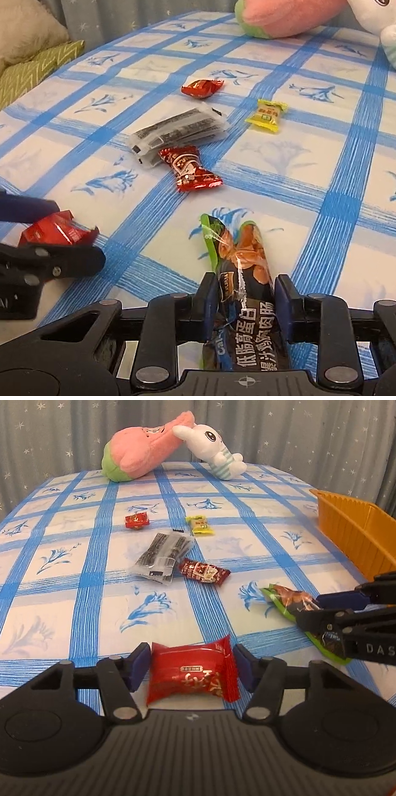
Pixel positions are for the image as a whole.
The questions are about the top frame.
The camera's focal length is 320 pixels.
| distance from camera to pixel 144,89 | 0.38 meters |
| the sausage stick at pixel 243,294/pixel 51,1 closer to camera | the sausage stick at pixel 243,294 |
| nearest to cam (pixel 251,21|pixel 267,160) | pixel 267,160 |
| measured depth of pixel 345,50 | 0.46 meters |
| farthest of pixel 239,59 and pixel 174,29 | pixel 174,29 |
